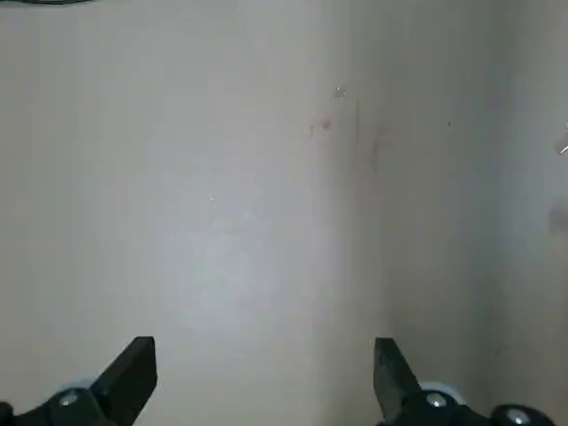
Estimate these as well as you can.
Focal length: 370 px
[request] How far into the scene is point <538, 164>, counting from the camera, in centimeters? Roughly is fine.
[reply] Estimated at 58 cm.
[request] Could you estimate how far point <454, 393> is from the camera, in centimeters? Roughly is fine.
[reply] Looks like 64 cm.
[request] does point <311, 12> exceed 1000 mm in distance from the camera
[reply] nope
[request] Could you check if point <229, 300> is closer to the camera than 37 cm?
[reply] nope
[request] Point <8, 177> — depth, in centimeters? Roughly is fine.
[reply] Looks like 60 cm.
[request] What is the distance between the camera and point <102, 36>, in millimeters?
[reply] I'd estimate 567 mm.
